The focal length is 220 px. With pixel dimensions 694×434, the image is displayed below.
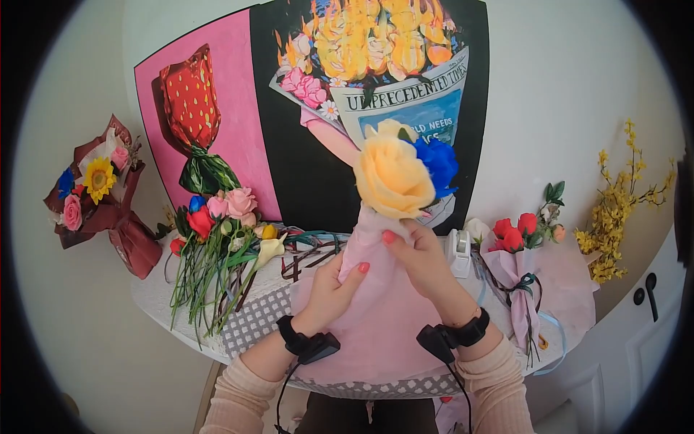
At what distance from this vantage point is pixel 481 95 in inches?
13.19

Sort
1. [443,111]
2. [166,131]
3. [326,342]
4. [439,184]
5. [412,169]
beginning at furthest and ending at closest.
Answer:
[166,131]
[443,111]
[326,342]
[439,184]
[412,169]

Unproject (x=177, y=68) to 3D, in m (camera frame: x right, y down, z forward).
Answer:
(-0.438, -0.359, 0.333)

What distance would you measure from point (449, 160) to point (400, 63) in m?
0.24

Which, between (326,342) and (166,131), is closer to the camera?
(326,342)

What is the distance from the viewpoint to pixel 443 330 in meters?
0.25

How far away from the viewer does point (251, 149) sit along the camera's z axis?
47.9cm

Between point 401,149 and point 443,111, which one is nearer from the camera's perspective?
point 401,149

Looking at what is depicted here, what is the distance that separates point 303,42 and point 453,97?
300mm

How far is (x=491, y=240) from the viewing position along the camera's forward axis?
1.608 ft

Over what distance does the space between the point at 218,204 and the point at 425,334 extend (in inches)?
20.20

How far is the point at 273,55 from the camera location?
1.098 feet

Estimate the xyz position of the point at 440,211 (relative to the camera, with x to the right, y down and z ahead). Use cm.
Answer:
(20.5, -0.3, 49.4)

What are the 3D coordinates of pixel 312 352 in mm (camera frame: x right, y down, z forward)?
(-62, 214, 288)

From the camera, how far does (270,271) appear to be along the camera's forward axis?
47.6cm

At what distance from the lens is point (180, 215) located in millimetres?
488

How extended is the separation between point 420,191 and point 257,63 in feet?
1.38

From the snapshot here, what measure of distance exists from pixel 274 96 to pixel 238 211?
27.7 centimetres

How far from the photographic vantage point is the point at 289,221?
565mm

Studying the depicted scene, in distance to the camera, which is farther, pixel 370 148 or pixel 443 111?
pixel 443 111

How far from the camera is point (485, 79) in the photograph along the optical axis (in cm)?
31.4

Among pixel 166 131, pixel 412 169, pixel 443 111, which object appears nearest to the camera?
pixel 412 169

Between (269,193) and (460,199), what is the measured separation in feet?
1.54
